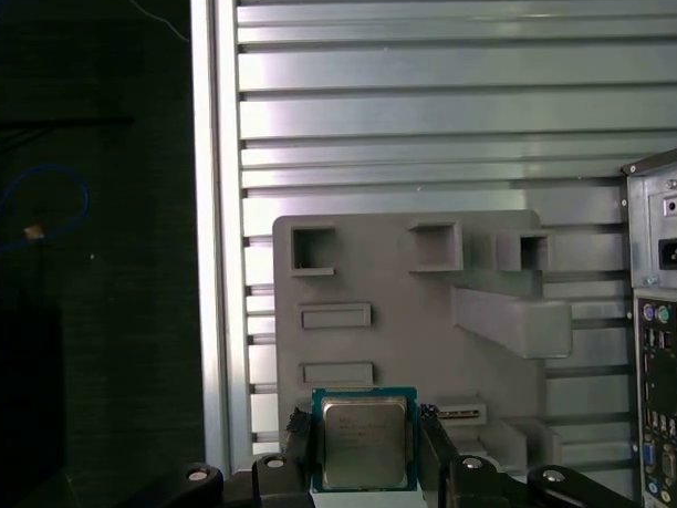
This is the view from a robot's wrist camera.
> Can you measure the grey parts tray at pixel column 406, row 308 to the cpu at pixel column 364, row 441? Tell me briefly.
Looks like 21 centimetres.
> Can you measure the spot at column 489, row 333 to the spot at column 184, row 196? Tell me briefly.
Looks like 108 centimetres.
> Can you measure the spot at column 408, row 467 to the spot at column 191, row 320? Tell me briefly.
Looks like 114 centimetres.
